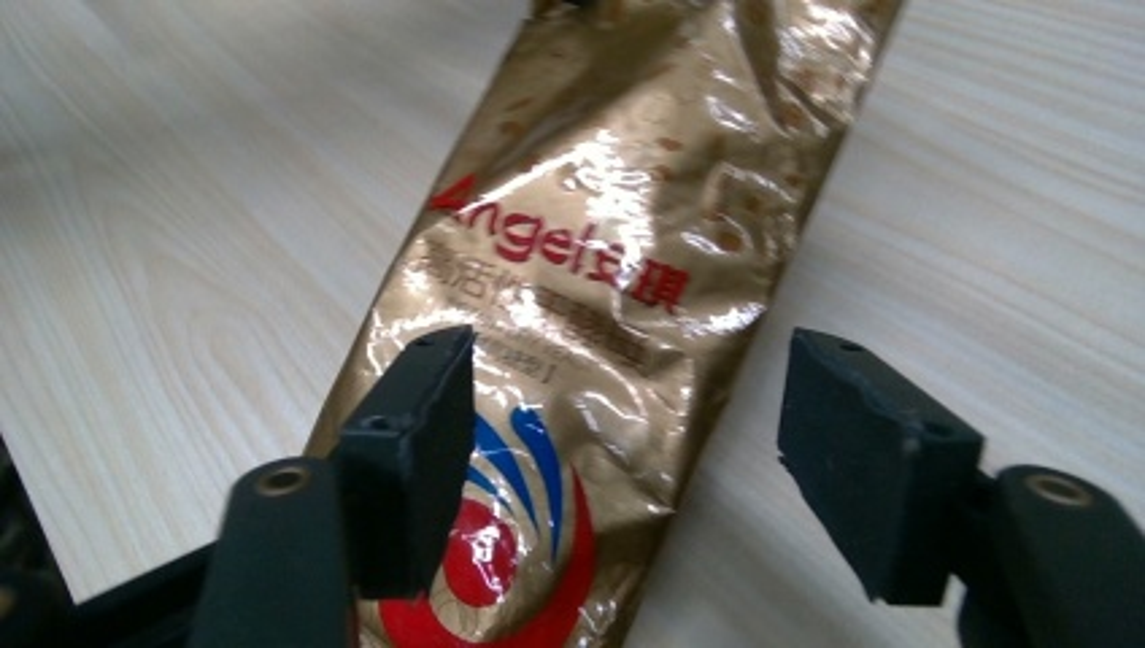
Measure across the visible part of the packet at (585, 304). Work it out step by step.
Actual span ≈ 8.6 cm
Endpoints: (415, 228), (736, 371)
Span in pixels = √((736 - 415)² + (371 - 228)²) = 351 px
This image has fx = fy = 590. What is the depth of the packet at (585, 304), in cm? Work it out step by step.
Depth = focal length · actual span / span in pixels = 590 · 8.6 / 351 = 14.5 cm
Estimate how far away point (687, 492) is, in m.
0.140
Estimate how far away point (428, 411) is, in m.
0.073
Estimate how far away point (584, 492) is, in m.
0.123
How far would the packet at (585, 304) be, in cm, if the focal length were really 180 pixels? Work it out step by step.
Depth = focal length · actual span / span in pixels = 180 · 8.6 / 351 = 4.4 cm
